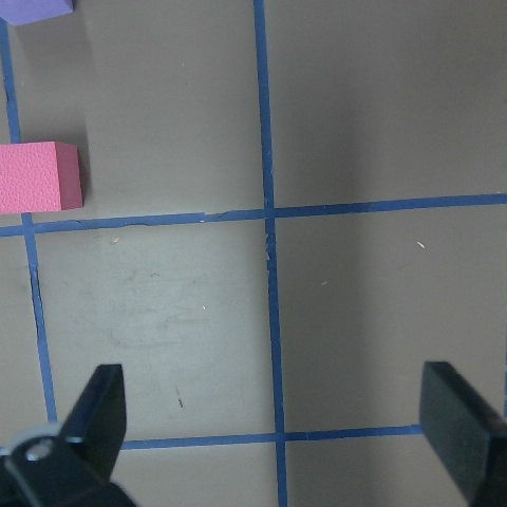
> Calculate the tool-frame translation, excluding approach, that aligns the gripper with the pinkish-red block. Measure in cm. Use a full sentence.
To center the pinkish-red block on the tool axis, the gripper moves 19.1 cm to the left and 4.7 cm up.
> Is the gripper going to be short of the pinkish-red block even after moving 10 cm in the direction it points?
Yes.
